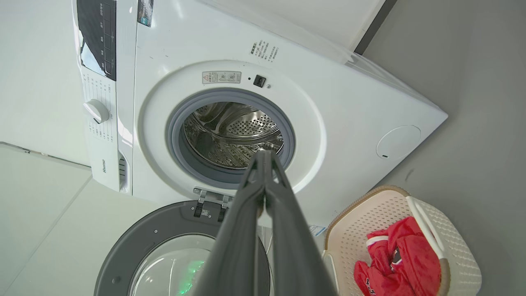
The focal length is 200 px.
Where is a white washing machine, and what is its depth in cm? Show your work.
Position in the image: (216, 84)
Opposite edges: (84, 89), (429, 135)
Size in pixels = √((429 - 84)² + (135 - 89)²) = 348 px
True size ≈ 82.7 cm
Distance = focal length × true size / size in pixels = 200 × 82.7 / 348 = 47.5 cm
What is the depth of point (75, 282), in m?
0.873
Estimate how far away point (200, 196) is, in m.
0.642
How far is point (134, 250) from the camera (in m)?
0.535
